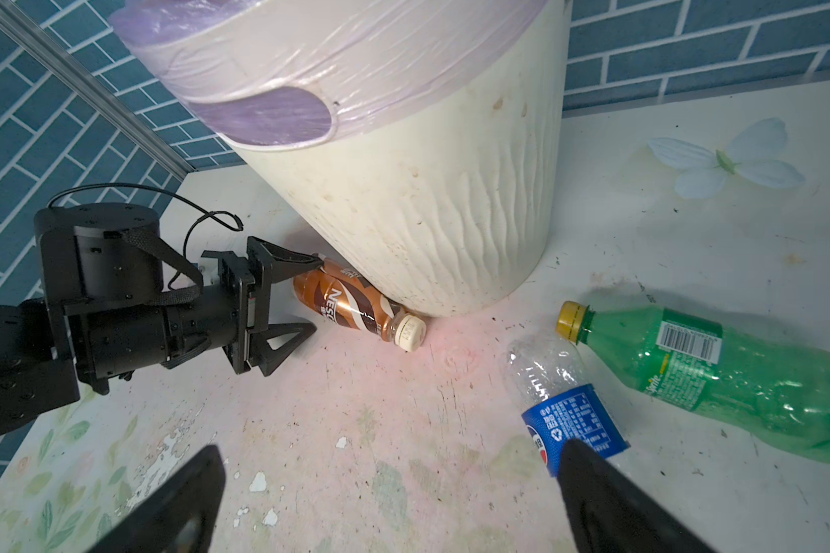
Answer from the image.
**Question:** Along the gripper's pointing direction, how far is the fingertip plane from the brown bottle @ x=355, y=310?
**Answer:** About 22.9 cm

**Question:** What's the sideways correction so the jaws line up with the green bottle @ x=733, y=378?
**Answer:** Right: 21.5 cm

**Question:** How far does the blue label @ x=570, y=416 sit from the gripper fingertips?
**Answer:** About 19.1 cm

**Question:** fingertips to the bin @ x=419, y=185 under 30 cm? Write 1 for yes and 0 for no.
**Answer:** 1

